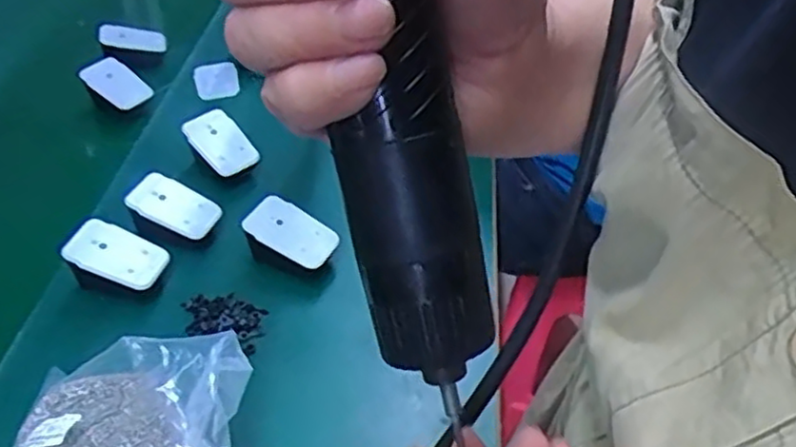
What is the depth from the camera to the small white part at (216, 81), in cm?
80.6
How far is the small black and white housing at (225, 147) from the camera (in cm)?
66.1
